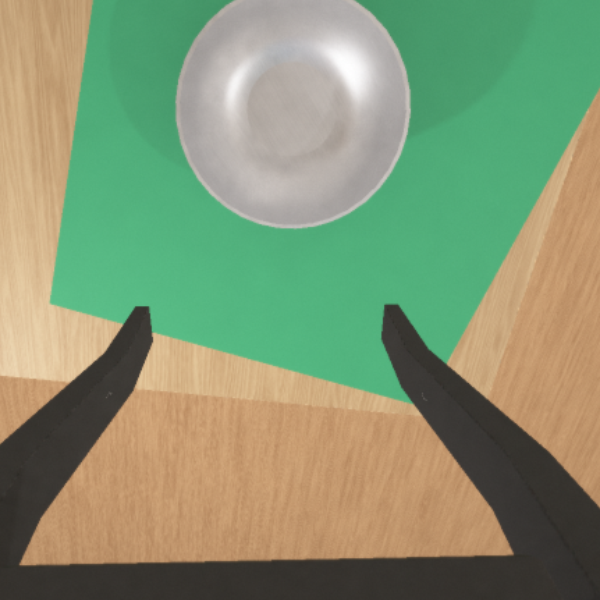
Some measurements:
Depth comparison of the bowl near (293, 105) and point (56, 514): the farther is point (56, 514).
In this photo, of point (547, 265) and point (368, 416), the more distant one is point (368, 416).
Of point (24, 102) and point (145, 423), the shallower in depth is point (24, 102).
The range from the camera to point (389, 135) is 0.374 m.
